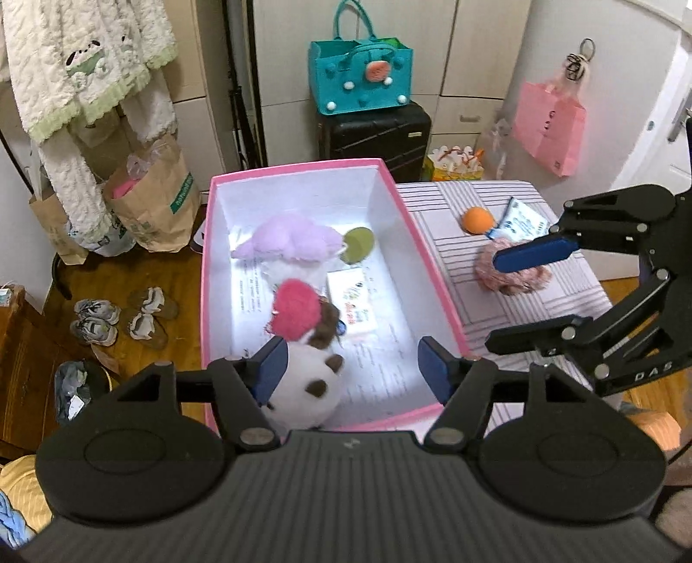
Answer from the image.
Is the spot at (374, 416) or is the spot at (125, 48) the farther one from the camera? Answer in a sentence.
The spot at (125, 48) is the more distant one.

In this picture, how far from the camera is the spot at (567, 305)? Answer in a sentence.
Its depth is about 38.3 centimeters.

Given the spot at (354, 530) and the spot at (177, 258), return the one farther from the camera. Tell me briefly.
The spot at (177, 258).

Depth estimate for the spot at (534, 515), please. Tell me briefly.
Maybe 3.2 centimeters.

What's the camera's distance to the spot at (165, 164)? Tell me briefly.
Estimated at 87.5 centimeters.

